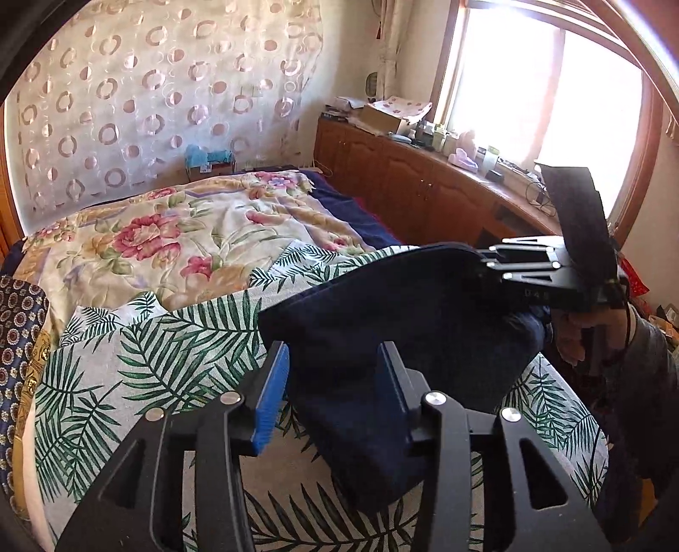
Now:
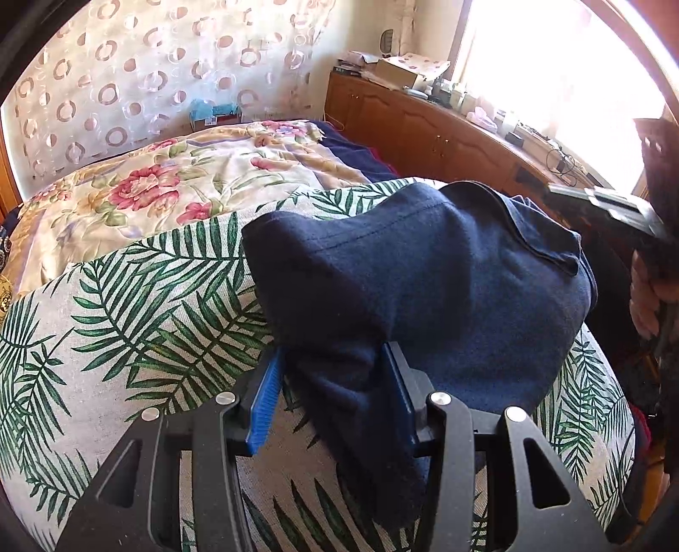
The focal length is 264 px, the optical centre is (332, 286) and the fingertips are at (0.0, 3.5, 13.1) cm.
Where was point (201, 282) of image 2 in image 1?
[227, 349]
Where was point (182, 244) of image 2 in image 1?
[208, 317]
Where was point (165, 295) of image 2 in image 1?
[200, 359]
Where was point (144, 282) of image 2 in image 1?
[181, 347]
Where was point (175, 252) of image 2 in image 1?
[202, 324]
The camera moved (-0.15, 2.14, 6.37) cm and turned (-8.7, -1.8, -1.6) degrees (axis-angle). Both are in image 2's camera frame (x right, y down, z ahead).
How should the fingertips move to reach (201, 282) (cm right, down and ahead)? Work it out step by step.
Same point in image 1: (227, 349)
Lens distortion: small
Without the rotation = (227, 349) rotated by (8.7, 1.8, 1.6) degrees = (238, 305)
Disparity in x = 238 - 201 = 37 px
Pixels from centre = 238 - 332 = -94 px
Depth = (focal length * move right - pixels from centre * move ahead) / disparity = (264 * (-0.15) - (-94) * 6.37) / 37 = (-39.6 - (-598.78)) / 37 = 559.18 / 37 = 15.1 cm
Right of the camera ≈ -8.2 cm
Down from the camera ≈ -0.3 cm
From the fingertips = (right, down, depth) - fingertips = (-8.2, -0.3, 15.1) - (0.0, 3.5, 13.1) = (-8.2, -3.8, 2.0) cm
If I closed now, would that point be between the fingertips? no
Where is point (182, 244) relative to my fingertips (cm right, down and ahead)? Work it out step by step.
Same point in image 1: (208, 317)
Lens distortion: too large to triangulate
Estimated depth ≈ 16.2 cm
Right of the camera ≈ -10.5 cm
Down from the camera ≈ -3.0 cm
From the fingertips = (right, down, depth) - fingertips = (-10.5, -3.0, 16.2) - (0.0, 3.5, 13.1) = (-10.5, -6.5, 3.1) cm
If I closed now, would that point be between the fingertips? no
